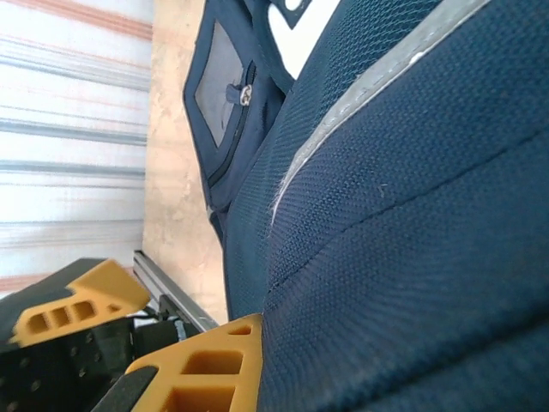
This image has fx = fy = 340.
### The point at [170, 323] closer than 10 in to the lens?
nope

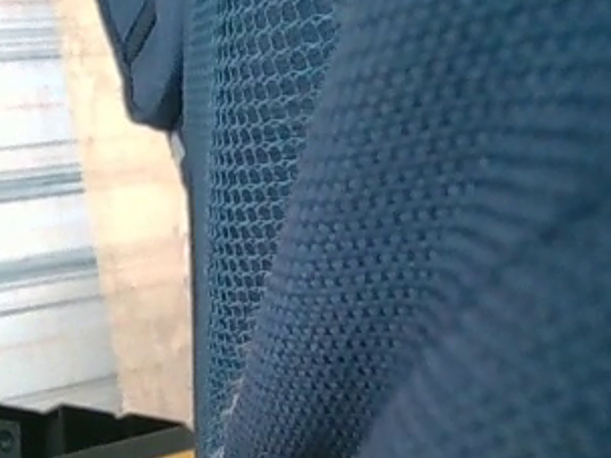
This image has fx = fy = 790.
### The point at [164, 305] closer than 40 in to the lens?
yep

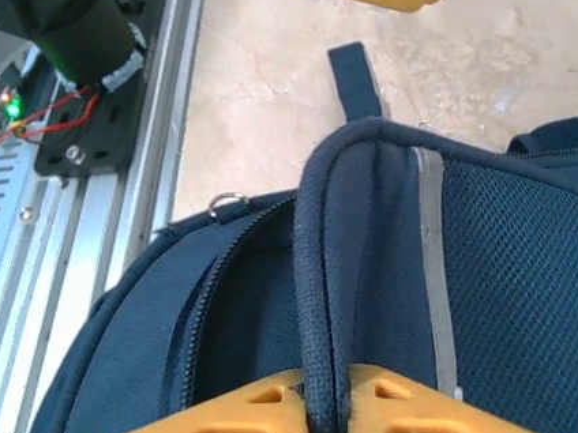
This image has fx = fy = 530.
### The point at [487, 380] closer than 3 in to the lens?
nope

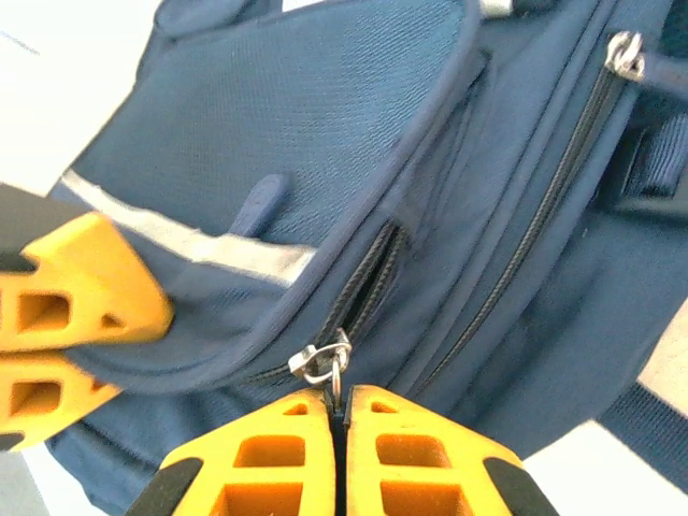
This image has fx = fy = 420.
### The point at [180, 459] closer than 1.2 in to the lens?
nope

